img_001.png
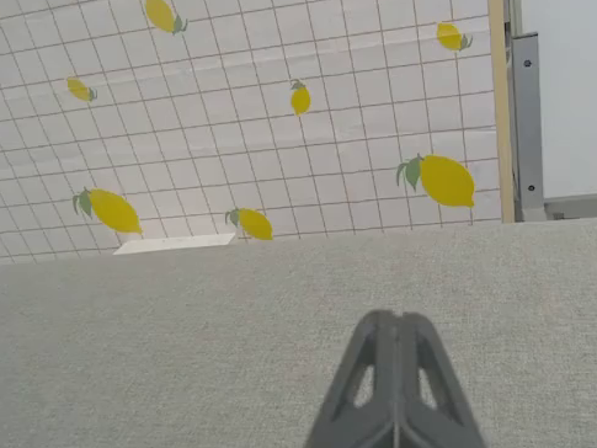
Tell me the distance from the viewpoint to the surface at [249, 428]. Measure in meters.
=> 0.285m.
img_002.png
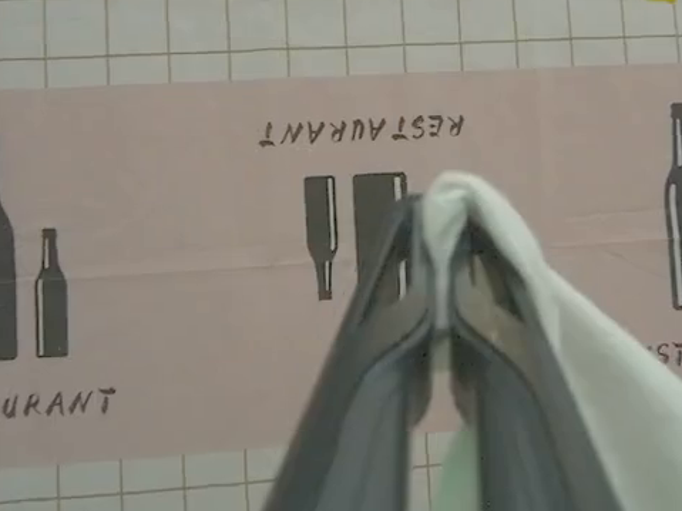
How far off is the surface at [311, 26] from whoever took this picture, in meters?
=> 0.581m.
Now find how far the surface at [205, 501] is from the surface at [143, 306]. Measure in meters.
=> 0.169m.
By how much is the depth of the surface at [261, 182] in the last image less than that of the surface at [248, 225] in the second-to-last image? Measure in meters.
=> 0.464m.
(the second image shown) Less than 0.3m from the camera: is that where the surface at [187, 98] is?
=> No.
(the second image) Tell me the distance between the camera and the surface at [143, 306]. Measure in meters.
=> 0.604m.
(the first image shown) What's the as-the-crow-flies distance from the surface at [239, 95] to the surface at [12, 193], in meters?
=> 0.496m.
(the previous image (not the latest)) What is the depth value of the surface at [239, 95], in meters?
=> 0.970m.
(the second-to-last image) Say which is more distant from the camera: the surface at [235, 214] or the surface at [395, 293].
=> The surface at [235, 214].
